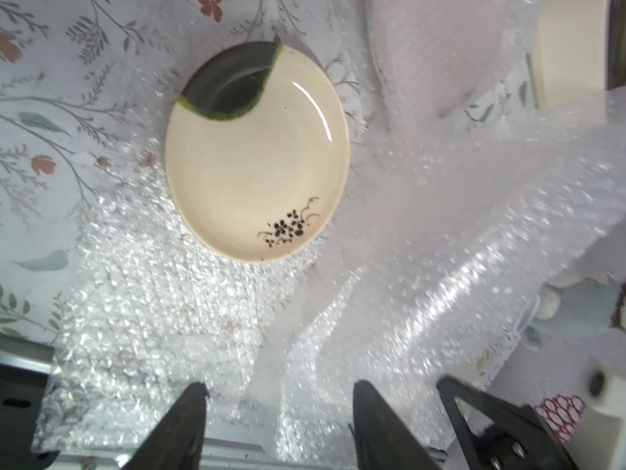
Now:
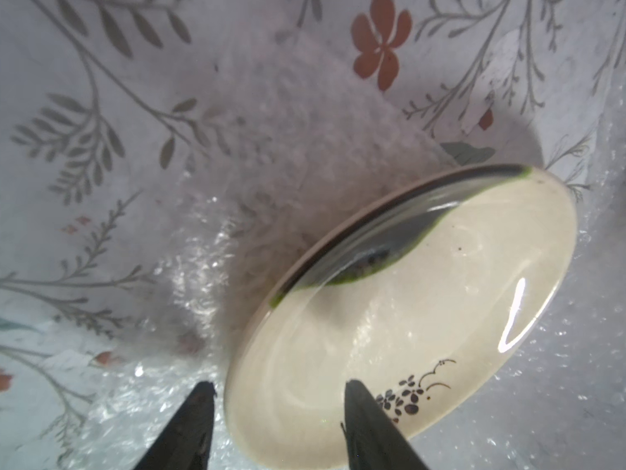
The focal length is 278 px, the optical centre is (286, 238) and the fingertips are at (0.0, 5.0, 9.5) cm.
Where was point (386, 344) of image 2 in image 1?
[265, 175]
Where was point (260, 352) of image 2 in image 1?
[178, 151]
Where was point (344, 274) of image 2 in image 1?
[220, 113]
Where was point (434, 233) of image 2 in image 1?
[266, 95]
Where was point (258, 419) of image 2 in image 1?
[194, 214]
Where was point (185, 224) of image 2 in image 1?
[136, 81]
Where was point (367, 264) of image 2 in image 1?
[232, 109]
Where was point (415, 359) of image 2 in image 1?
[289, 194]
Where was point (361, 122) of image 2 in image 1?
[212, 36]
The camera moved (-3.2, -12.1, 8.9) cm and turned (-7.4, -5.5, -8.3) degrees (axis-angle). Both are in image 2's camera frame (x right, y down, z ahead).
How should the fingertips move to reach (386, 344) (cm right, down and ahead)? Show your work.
Same point in image 1: (265, 175)
Lens distortion: small
Without the rotation = (265, 175) rotated by (7.4, 5.5, 8.3) degrees = (304, 136)
Disparity in y = 136 - 344 = -208 px
Pixels from centre = 136 - 238 = -102 px
Depth = (focal length × move down - pixels from centre × move ahead) / disparity = (278 × (-12.1) - (-102) × 8.9) / (-208) = (-3363.8 - (-907.8)) / (-208) = -2456 / (-208) = 11.8 cm
Right of the camera ≈ 4.3 cm
Down from the camera ≈ 4.2 cm
From the fingertips = (right, down, depth) - fingertips = (4.3, 4.2, 11.8) - (0.0, 5.0, 9.5) = (4.3, -0.8, 2.3) cm
Would closing now pinch that exact spot? no
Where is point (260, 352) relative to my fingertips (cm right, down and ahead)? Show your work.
Same point in image 1: (178, 151)
Lens distortion: small
Without the rotation = (178, 151) rotated by (7.4, 5.5, 8.3) degrees = (219, 100)
Disparity in y = 100 - 352 = -252 px
Pixels from centre = 100 - 238 = -138 px
Depth = (focal length × move down - pixels from centre × move ahead) / disparity = (278 × (-12.1) - (-138) × 8.9) / (-252) = (-3363.8 - (-1228.2)) / (-252) = -2135.6 / (-252) = 8.5 cm
Right of the camera ≈ -0.8 cm
Down from the camera ≈ 3.3 cm
From the fingertips = (right, down, depth) - fingertips = (-0.8, 3.3, 8.5) - (0.0, 5.0, 9.5) = (-0.8, -1.7, -1.0) cm
Would closing now pinch that exact spot? no
